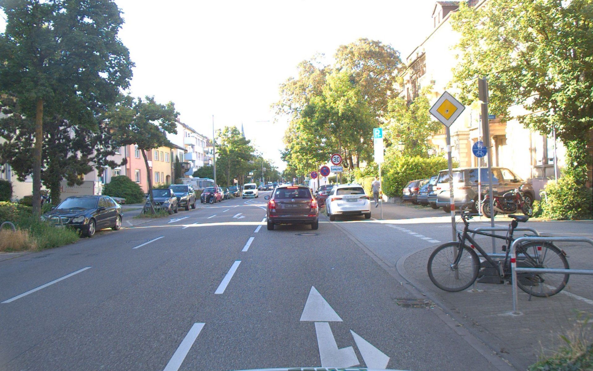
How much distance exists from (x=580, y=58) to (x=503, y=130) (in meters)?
12.5

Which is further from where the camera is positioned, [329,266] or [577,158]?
[577,158]

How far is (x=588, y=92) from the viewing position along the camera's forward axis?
17.4 meters

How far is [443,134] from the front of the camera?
39.7m

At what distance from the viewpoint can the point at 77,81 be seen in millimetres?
14848

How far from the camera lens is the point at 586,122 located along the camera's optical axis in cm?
1827

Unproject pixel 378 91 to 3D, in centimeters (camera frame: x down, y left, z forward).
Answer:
(-989, -874, 5663)

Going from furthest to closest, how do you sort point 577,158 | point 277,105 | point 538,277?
point 277,105
point 577,158
point 538,277

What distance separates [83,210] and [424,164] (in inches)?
843

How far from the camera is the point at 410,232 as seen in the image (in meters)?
14.8

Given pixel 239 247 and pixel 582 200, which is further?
pixel 582 200

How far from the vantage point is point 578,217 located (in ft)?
58.8

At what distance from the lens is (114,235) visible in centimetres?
1819

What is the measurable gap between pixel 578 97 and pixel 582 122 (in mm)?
928

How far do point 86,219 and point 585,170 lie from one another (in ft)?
59.9

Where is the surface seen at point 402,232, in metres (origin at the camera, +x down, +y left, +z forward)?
(1.43, -3.04, 14.94)

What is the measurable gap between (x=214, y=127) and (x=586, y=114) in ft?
136

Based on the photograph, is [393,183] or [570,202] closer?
[570,202]

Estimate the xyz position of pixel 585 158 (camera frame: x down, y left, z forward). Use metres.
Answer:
(-0.85, -10.61, 18.61)

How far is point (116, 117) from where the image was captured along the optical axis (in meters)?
25.7

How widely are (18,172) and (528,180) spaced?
2872 cm

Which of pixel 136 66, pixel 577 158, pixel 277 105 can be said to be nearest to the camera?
pixel 136 66

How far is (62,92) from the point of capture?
17414 mm
